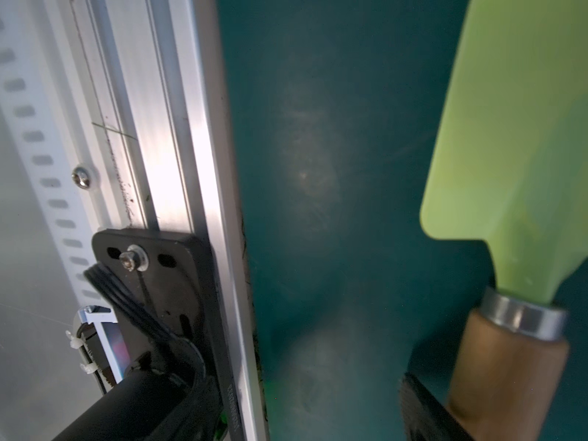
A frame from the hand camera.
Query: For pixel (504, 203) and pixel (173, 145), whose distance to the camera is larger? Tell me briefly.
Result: The more distant is pixel (173, 145).
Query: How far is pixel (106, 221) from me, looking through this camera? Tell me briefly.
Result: The camera is 13.3 centimeters from pixel (106, 221).
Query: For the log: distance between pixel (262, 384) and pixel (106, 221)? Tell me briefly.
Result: My estimate is 11.7 centimeters.
